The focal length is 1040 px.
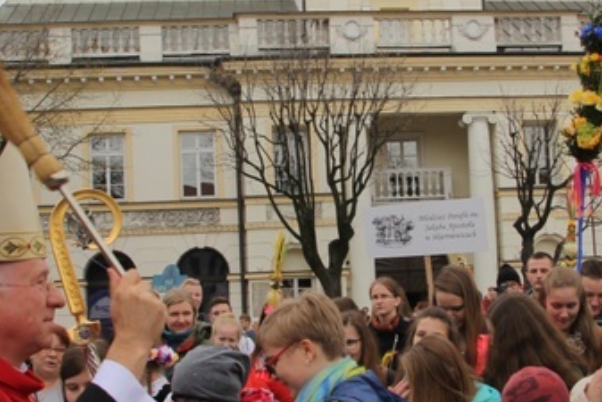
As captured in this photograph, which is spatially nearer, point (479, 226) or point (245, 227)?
point (479, 226)

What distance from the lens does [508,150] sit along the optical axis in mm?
30841

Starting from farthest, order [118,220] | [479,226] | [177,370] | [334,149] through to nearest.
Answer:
[334,149] > [479,226] > [177,370] > [118,220]

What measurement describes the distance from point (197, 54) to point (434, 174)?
323 inches

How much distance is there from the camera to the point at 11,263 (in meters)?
2.86

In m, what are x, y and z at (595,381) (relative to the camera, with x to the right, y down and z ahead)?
(1.10, 0.67, 3.82)

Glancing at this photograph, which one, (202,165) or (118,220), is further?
(202,165)

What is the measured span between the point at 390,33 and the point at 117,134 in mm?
8705

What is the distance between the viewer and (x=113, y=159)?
31.3m

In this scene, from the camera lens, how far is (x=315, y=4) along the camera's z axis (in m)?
33.7

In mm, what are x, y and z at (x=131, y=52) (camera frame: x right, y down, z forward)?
(-5132, -4495, 31854)

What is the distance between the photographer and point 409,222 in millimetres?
14946

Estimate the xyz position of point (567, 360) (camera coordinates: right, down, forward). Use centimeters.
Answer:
(134, 80, 514)

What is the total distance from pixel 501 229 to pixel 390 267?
367cm

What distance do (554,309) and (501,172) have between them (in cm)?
2482

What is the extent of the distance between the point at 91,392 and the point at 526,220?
26.3 meters

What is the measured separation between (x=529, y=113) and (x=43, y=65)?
14.0m

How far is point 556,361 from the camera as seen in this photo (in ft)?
16.7

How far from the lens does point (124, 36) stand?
105ft

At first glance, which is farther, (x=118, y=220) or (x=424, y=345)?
(x=424, y=345)

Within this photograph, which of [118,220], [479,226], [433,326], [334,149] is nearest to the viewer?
[118,220]

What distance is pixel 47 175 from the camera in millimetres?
2965

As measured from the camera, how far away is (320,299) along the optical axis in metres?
4.50
